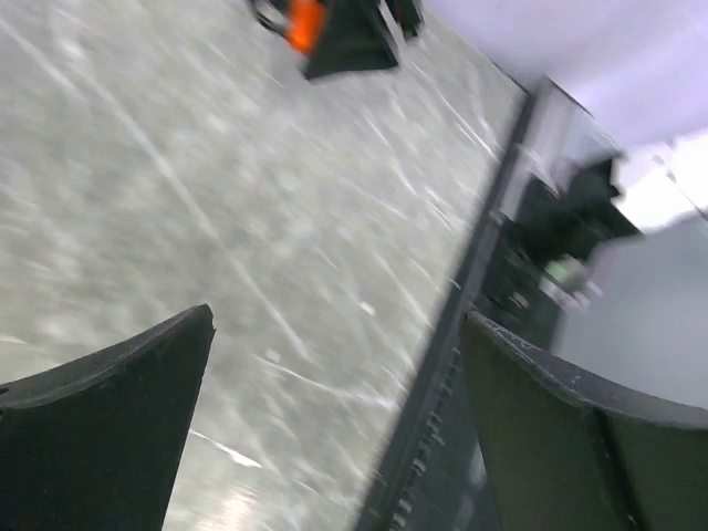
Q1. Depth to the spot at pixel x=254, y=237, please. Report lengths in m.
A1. 0.41 meters.

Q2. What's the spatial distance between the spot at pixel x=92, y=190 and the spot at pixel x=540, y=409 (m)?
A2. 0.39 meters.

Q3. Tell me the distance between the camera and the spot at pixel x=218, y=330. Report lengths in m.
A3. 0.37 meters.

